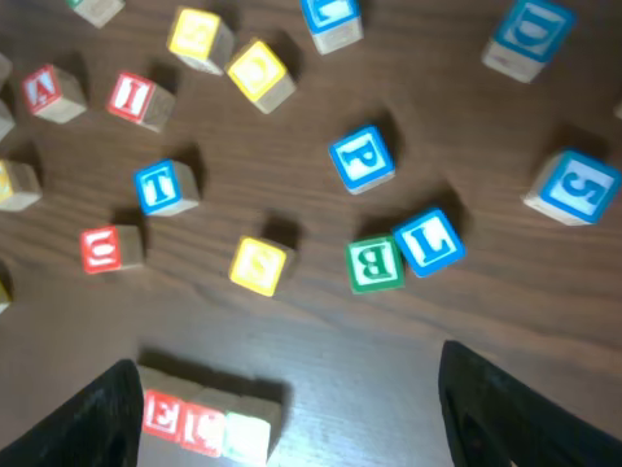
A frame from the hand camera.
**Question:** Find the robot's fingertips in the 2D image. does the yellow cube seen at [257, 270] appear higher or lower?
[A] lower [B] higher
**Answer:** [B] higher

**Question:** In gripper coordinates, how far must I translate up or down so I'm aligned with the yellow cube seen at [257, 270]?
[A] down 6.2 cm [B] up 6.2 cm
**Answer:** [A] down 6.2 cm

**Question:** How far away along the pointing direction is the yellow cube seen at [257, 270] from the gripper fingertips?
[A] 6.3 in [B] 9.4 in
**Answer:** [A] 6.3 in

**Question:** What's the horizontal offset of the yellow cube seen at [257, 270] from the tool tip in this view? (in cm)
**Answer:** Left 1.4 cm

